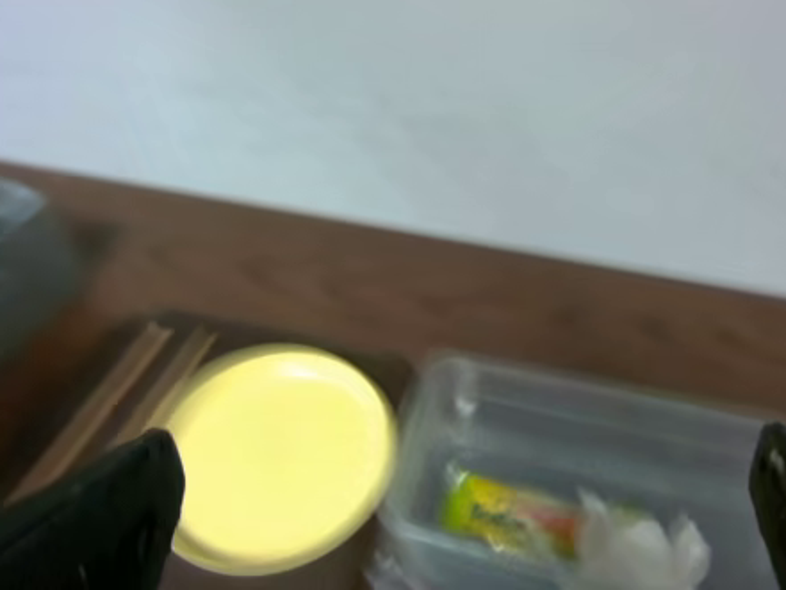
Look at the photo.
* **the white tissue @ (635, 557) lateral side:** Right.
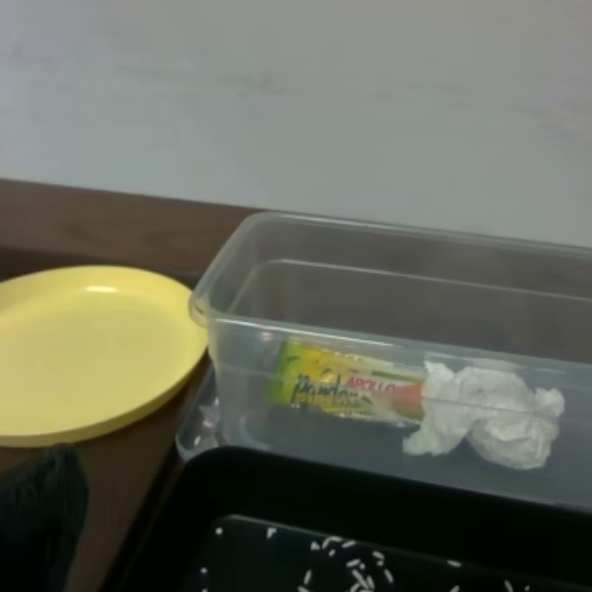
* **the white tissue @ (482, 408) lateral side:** Right.
